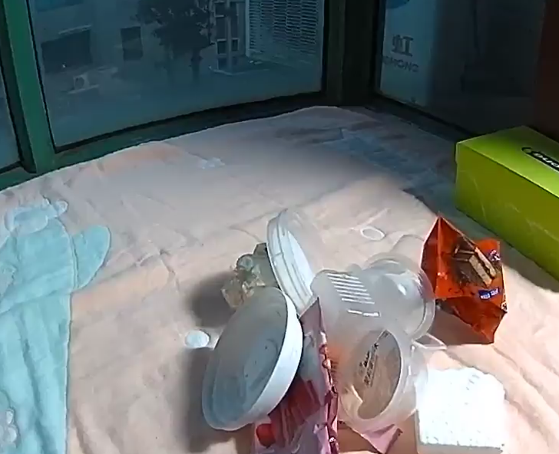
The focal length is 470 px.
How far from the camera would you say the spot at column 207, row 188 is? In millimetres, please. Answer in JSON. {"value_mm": 588}
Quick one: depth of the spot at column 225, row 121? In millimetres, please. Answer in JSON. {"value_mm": 834}
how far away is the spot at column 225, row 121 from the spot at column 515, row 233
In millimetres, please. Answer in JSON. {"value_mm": 532}
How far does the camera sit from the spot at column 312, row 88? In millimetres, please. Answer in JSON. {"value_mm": 971}
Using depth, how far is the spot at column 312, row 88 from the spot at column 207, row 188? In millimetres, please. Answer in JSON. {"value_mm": 482}
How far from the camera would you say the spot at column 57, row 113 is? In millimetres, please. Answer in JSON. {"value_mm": 685}
